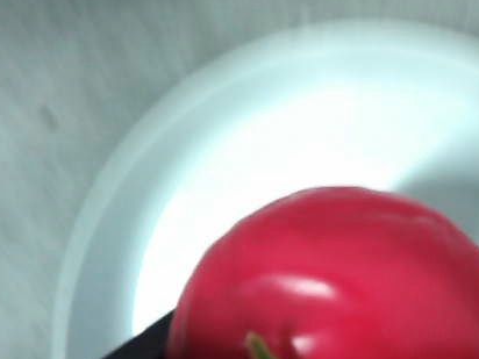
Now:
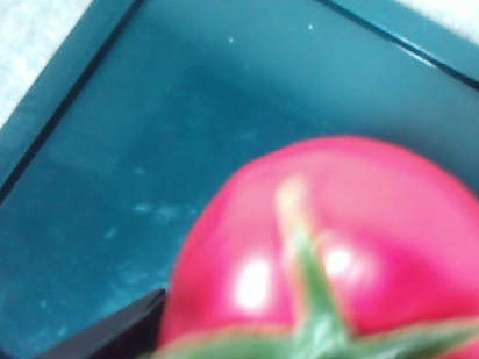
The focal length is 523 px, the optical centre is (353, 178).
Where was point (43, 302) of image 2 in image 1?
out of view
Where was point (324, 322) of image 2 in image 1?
moved
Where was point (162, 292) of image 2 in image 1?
on the gripper
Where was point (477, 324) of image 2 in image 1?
moved
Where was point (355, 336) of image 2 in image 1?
moved
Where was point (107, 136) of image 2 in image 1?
out of view
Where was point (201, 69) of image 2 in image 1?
out of view
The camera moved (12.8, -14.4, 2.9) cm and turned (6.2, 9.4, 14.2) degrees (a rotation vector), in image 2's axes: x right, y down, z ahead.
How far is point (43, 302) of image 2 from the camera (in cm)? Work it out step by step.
Match in image 1: out of view, so can't triangulate
Depth by eye ≈ 15.1 cm
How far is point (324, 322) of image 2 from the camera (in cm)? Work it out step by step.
Match in image 1: it moved, so can't triangulate
Depth by eye ≈ 8.0 cm
